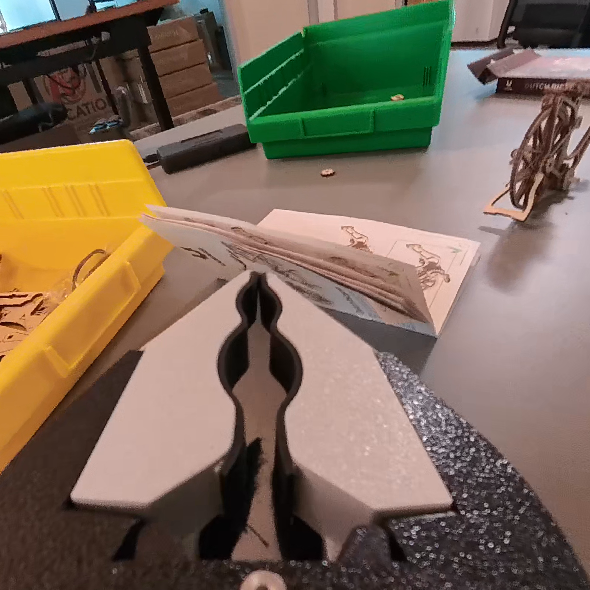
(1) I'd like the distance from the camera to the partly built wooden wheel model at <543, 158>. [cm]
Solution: approx. 30.1cm
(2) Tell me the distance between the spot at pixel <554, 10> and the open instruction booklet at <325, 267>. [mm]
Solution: approx. 2407mm
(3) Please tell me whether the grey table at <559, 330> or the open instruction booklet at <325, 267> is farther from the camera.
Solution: the grey table
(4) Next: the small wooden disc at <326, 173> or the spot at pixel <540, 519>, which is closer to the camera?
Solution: the spot at pixel <540, 519>
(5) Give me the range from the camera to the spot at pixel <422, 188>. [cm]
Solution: approx. 38.0cm
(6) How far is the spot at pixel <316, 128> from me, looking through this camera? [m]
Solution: approx. 0.450m
